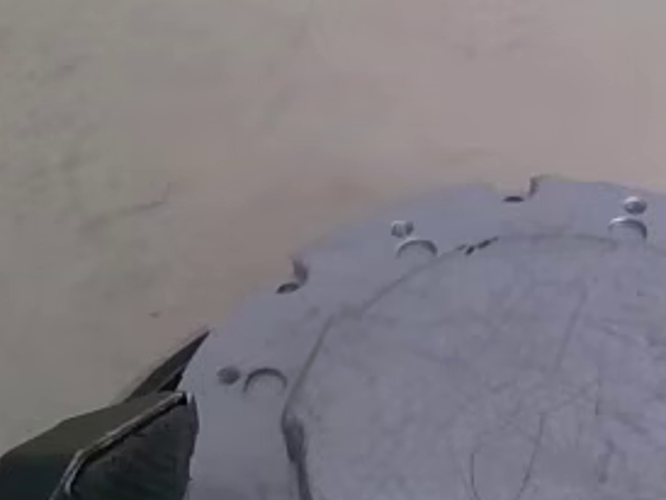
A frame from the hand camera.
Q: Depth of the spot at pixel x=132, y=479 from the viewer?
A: 7.8 centimetres
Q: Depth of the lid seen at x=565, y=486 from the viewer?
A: 8.7 centimetres
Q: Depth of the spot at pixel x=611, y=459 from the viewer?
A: 8.8 centimetres
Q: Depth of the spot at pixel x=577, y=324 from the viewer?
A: 9.9 centimetres
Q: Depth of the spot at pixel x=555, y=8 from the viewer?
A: 18.9 centimetres
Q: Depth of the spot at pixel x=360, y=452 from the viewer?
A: 9.2 centimetres
